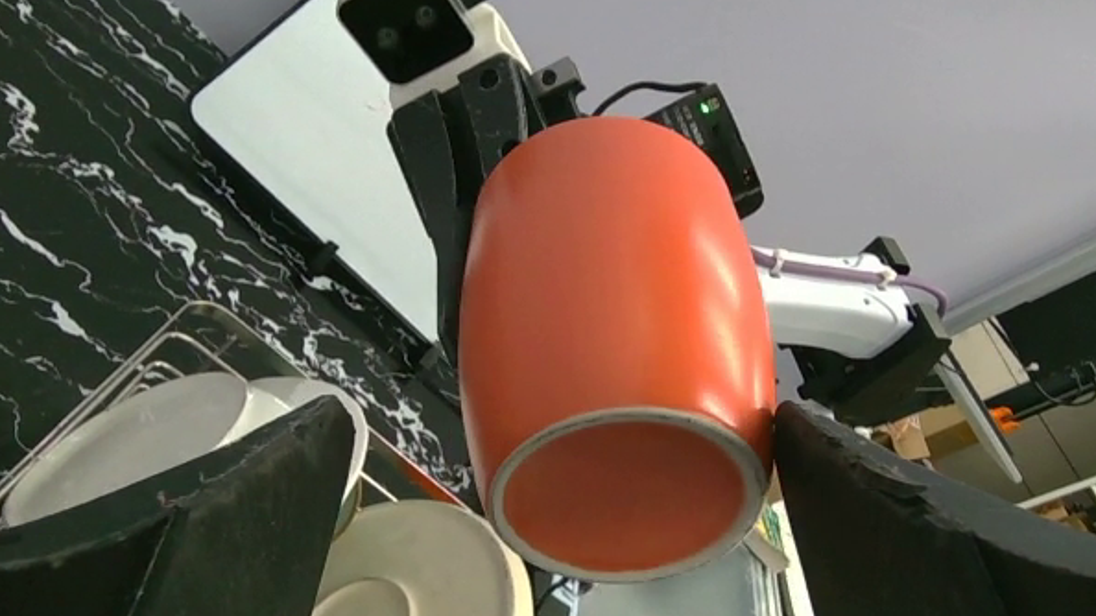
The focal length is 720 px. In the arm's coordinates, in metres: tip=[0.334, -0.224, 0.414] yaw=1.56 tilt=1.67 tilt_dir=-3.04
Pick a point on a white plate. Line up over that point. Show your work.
White plate: pixel (187, 417)
Going straight down, the gripper lands: below the picture
Offset right in the picture: about -0.011 m
Offset up in the picture: about 0.136 m
Picture right, in the arm's axes = (cos(yaw), sin(yaw)) = (cos(1.56), sin(1.56)) = (0.011, 1.000)
Picture up, in the arm's axes = (-sin(yaw), cos(yaw)) = (-1.000, 0.011)
Move = offset right * picture right + offset up * picture up = -0.011 * (0.011, 1.000) + 0.136 * (-1.000, 0.011) = (-0.136, -0.010) m
Target = tip + move = (0.334, -0.224) + (-0.136, -0.010) = (0.198, -0.234) m
Length of the move = sqrt((-0.136)^2 + (-0.010)^2) = 0.136 m
Lined up to begin with (within 0.02 m)? 0.136 >= 0.02, so no
